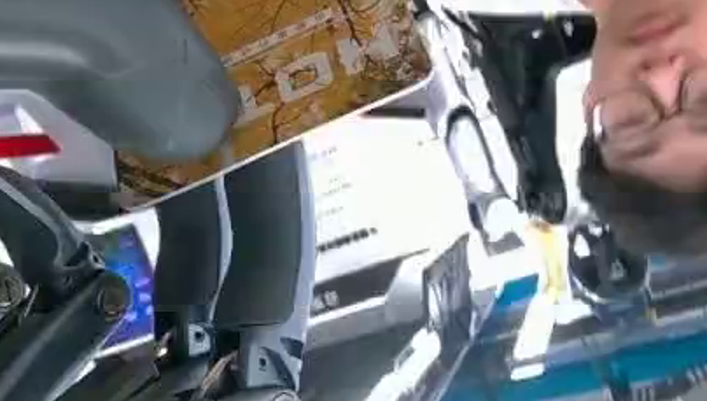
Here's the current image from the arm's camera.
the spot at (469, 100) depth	203 centimeters
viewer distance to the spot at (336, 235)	736 centimeters
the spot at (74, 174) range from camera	137 centimeters
